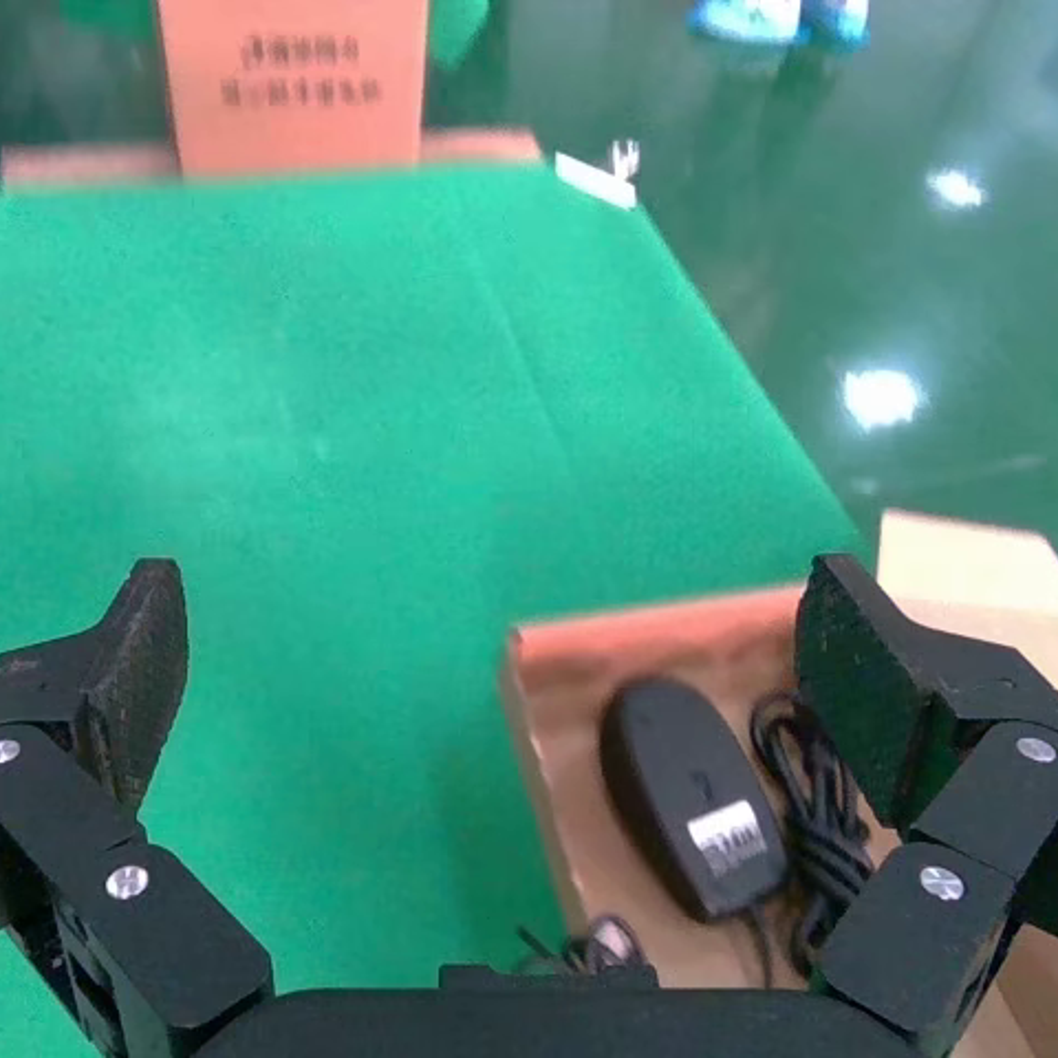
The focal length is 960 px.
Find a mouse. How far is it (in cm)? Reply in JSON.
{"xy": [684, 796], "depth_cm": 38.7}
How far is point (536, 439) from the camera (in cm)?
59.9
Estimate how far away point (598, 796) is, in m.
0.42
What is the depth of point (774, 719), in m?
0.43
